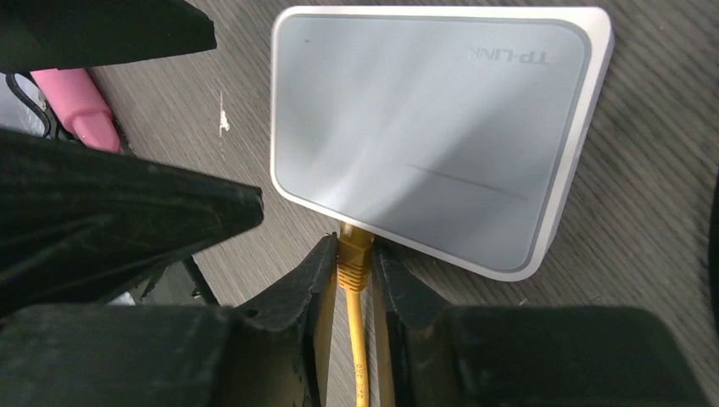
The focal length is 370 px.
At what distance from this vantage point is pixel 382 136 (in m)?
0.113

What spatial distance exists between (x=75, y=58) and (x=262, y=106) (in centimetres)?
7.2

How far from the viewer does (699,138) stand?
8.8cm

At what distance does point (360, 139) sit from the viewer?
118 millimetres

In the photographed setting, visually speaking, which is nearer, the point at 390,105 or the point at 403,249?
the point at 390,105

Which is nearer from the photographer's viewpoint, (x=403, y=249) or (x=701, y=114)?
(x=701, y=114)

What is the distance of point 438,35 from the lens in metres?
0.096

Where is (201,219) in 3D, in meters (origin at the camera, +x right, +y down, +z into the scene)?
(-0.041, 0.004, 0.095)

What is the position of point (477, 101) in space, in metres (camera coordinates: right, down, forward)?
(0.030, -0.027, 0.094)

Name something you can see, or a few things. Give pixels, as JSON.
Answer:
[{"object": "yellow plastic cable plug", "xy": [354, 253]}]

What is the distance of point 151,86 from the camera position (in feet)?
0.762

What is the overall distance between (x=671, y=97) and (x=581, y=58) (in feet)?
0.103

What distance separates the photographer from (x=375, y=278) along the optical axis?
130mm

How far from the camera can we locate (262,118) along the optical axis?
0.178m

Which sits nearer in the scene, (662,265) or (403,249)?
(662,265)

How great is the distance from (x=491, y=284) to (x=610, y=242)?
0.128 feet

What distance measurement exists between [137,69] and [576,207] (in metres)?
0.263

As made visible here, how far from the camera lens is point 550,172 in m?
0.088
